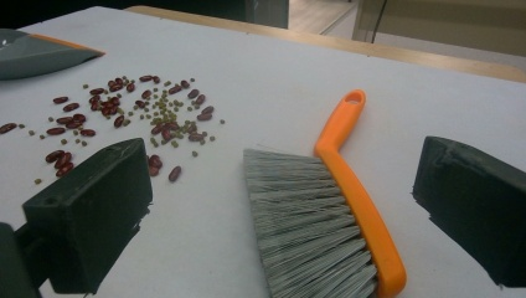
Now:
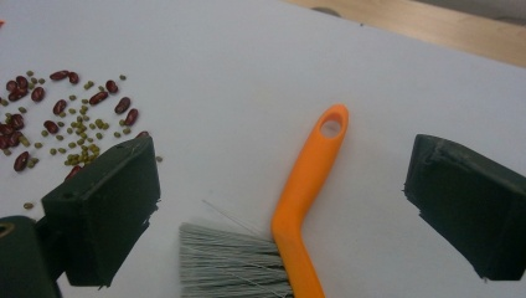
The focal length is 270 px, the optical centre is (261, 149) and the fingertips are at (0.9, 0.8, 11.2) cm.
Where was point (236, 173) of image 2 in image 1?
[282, 129]
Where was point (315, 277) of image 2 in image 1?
[355, 177]
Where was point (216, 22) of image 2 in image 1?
[260, 54]
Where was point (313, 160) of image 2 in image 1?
[342, 114]
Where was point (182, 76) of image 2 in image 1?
[237, 79]
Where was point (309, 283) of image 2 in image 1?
[352, 180]
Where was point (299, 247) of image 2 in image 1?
[340, 159]
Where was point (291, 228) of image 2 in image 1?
[332, 148]
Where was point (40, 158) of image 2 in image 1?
[132, 120]
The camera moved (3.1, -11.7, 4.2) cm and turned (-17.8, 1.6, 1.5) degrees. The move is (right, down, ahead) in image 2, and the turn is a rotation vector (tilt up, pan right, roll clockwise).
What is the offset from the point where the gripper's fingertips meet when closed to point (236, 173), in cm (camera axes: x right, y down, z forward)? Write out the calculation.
In image 1: (282, 129)
Lens distortion: small
Corrected for the turn = (282, 129) rotated by (17.8, -1.6, -1.5) degrees = (274, 39)
Shift in y = 39 - 173 = -134 px
Pixels from centre = 39 - 149 = -110 px
Depth = (focal length · move down - pixels from centre · move ahead) / shift = (270 · (-11.7) - (-110) · 4.2) / (-134) = (-3159 - (-462)) / (-134) = -2697 / (-134) = 20.1 cm
Right of the camera = (x - centre x) · depth / focal length = (236 - 261) · 20.1 / 270 = -1.9 cm
Down from the camera = (y - centre y) · depth / focal length = (173 - 149) · 20.1 / 270 = 1.8 cm
Offset = (right, down, depth) - fingertips = (-1.9, 1.8, 20.1) - (0.9, 0.8, 11.2) = (-2.8, 1.0, 8.9) cm
If I closed now, would that point be between the fingertips? no
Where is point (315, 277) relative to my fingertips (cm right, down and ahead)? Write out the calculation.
In image 1: (355, 177)
Lens distortion: small
Corrected for the turn = (355, 177) rotated by (17.8, -1.6, -1.5) degrees = (348, 90)
Shift in y = 90 - 277 = -187 px
Pixels from centre = 90 - 149 = -59 px
Depth = (focal length · move down - pixels from centre · move ahead) / shift = (270 · (-11.7) - (-59) · 4.2) / (-187) = (-3159 - (-247.8)) / (-187) = -2911.2 / (-187) = 15.6 cm
Right of the camera = (x - centre x) · depth / focal length = (315 - 261) · 15.6 / 270 = 3.1 cm
Down from the camera = (y - centre y) · depth / focal length = (277 - 149) · 15.6 / 270 = 7.4 cm
Offset = (right, down, depth) - fingertips = (3.1, 7.4, 15.6) - (0.9, 0.8, 11.2) = (2.2, 6.6, 4.4) cm
If I closed now, would that point be between the fingertips? no
